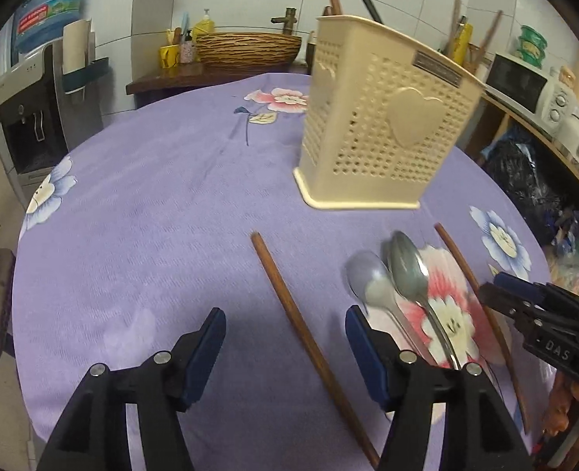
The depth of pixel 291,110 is 36.6 centimetres.
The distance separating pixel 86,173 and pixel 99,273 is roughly 15.9 centimetres.
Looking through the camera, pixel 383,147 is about 16.9 centimetres away.
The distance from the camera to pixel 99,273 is 12.9 centimetres.
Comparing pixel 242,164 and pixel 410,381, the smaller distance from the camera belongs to pixel 410,381.
